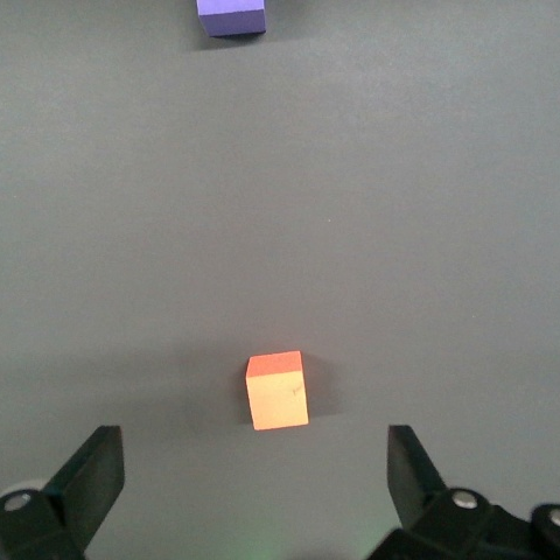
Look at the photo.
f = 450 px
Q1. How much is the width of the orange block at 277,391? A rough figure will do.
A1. Probably around 6 cm.

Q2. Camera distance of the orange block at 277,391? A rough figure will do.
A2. 49 cm or so.

